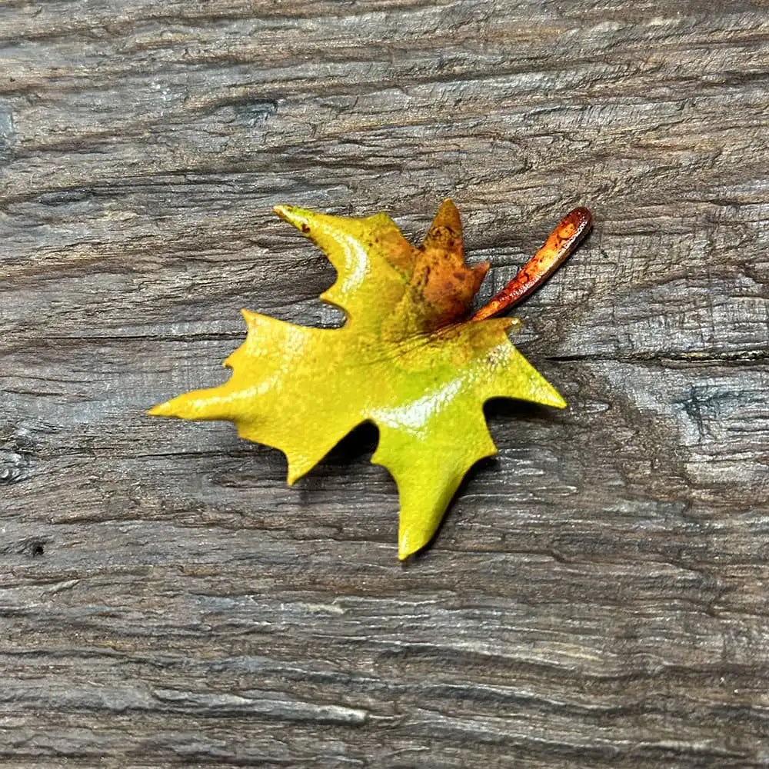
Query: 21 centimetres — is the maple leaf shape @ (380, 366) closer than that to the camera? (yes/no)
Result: yes
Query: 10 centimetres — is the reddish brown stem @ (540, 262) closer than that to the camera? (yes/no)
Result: no
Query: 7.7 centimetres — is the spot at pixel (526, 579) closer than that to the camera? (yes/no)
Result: no
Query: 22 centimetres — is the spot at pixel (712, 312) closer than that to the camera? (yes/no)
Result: yes
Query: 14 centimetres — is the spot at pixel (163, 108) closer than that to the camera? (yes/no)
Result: no
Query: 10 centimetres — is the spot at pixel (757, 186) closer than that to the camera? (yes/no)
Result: no
